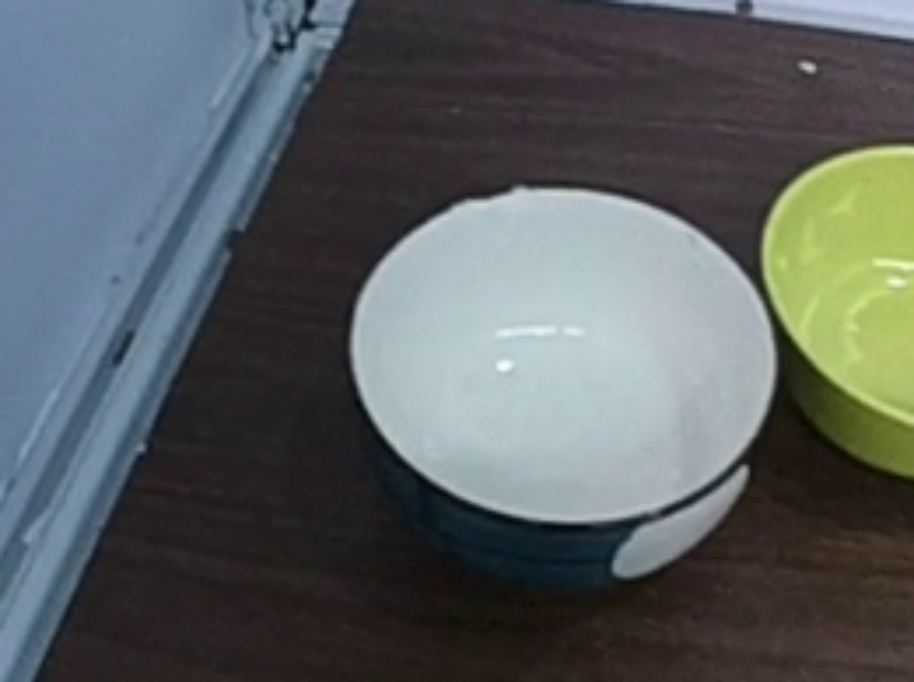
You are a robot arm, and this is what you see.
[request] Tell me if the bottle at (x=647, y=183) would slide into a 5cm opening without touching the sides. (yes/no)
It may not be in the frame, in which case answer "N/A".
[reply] N/A
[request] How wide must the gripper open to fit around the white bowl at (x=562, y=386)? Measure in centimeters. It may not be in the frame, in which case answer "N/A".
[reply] 10.8
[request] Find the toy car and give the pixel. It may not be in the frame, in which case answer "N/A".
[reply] N/A
